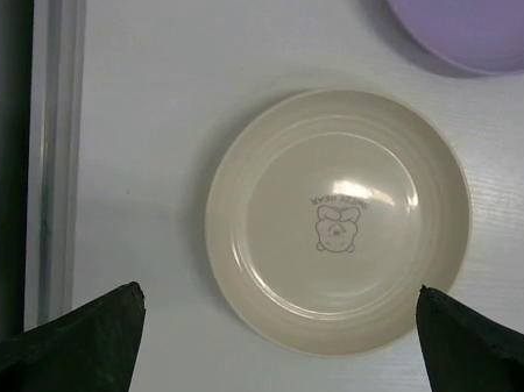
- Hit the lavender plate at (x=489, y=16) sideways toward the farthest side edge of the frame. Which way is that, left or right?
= left
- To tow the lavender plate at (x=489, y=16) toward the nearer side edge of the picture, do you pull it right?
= yes
